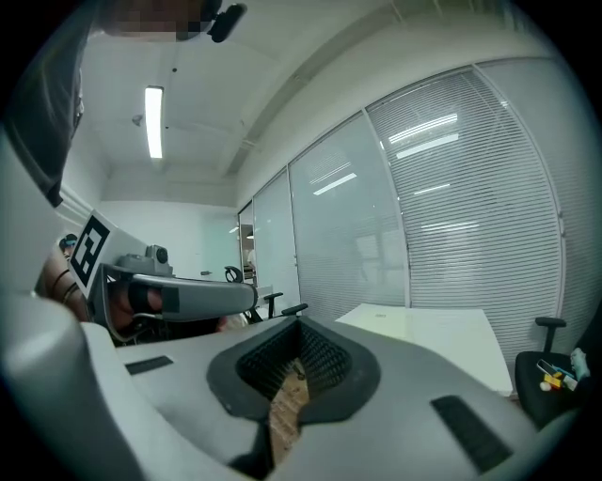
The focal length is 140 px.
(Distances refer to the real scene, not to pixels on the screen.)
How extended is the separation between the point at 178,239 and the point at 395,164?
315.9 centimetres

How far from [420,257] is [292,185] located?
1382 mm

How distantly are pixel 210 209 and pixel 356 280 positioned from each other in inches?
110.85

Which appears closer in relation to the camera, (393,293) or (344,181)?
(393,293)

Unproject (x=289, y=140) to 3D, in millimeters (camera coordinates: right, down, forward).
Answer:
(-157, -1272, 1555)

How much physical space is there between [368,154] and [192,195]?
9.820 feet

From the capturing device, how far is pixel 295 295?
1.493m

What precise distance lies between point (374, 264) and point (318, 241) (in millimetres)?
530

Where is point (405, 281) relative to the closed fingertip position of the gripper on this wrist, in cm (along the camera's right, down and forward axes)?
(65.0, 19.2, 64.2)

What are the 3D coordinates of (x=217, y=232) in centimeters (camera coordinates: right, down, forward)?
(-163.2, -18.2, 252.5)

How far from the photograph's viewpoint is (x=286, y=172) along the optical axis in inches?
63.23

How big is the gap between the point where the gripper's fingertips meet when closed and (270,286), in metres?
1.591

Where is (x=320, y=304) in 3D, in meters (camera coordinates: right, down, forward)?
(0.172, 0.588, 1.253)

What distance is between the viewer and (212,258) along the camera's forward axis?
7.855ft

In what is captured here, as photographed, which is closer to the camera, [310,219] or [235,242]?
[310,219]

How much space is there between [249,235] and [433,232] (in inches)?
109.11

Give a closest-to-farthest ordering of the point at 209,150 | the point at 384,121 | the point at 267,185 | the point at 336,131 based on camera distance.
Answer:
the point at 384,121 → the point at 336,131 → the point at 267,185 → the point at 209,150

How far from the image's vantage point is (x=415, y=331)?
18.22 inches

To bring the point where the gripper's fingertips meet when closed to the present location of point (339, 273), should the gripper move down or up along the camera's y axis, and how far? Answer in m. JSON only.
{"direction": "down", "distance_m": 0.208}

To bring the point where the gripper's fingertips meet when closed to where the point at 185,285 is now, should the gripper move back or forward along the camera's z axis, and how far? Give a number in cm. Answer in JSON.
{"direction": "back", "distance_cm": 3.1}

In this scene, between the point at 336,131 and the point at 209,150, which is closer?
the point at 336,131

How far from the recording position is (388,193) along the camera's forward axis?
0.834m

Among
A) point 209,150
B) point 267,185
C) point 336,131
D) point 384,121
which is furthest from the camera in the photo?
point 209,150

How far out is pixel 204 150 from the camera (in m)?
2.102

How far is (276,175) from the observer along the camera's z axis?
176.1 centimetres

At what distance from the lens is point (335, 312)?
3.722ft

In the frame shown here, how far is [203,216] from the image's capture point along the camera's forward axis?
2.401m
